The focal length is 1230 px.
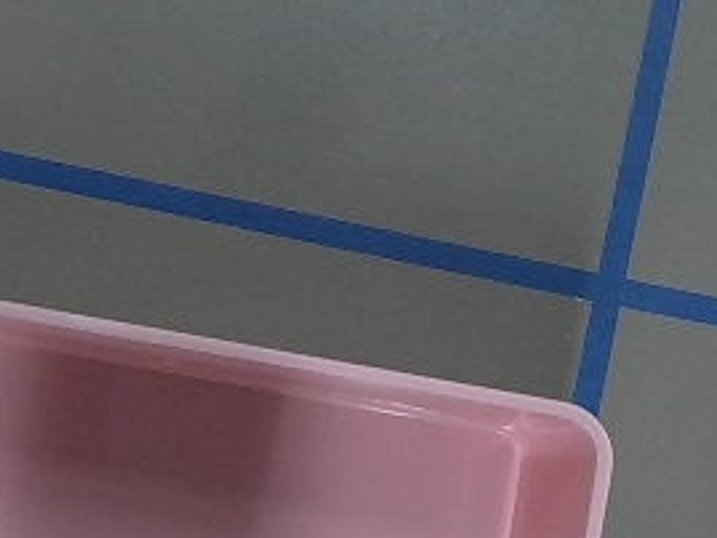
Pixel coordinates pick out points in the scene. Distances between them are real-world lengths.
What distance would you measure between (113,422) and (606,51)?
22.4 cm

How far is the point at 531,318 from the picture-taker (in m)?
0.444

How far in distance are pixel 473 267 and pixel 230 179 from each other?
9.4 centimetres

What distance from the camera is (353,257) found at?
44.7 cm

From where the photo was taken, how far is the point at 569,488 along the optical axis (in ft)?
1.201

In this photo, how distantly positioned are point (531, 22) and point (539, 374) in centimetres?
12.9

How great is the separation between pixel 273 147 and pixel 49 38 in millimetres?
93

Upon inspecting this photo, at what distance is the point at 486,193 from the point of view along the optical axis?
449 millimetres

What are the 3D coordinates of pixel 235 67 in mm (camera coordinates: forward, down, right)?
(455, -74, -45)

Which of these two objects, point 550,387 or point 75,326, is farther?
point 550,387

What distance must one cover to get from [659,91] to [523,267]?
0.269ft

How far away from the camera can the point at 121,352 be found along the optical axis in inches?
16.51

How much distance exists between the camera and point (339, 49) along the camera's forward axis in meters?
0.455

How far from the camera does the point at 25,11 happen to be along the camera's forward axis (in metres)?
0.458

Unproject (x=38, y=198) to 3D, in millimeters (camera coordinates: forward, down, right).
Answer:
(450, -26, -117)

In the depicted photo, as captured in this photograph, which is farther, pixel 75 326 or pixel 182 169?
pixel 182 169

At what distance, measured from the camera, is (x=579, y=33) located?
0.455m

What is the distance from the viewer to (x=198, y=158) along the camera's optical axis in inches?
17.77

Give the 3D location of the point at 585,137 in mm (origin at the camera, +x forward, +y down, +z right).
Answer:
(451, -48, 82)

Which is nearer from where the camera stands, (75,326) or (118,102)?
(75,326)

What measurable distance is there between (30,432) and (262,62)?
0.158 m
